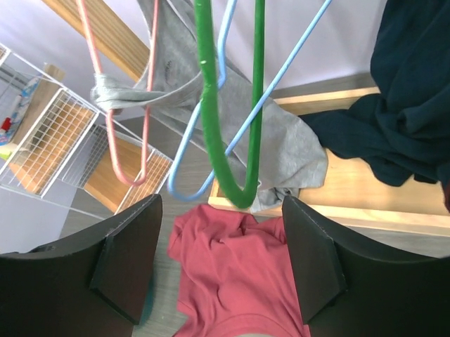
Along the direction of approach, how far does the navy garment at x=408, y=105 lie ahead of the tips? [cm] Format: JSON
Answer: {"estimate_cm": 19.7}
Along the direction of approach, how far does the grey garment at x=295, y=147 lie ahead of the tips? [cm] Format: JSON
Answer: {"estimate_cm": 25.8}
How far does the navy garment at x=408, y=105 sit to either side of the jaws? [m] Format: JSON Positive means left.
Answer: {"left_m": -0.229}
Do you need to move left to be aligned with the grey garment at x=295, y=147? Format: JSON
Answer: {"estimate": false}
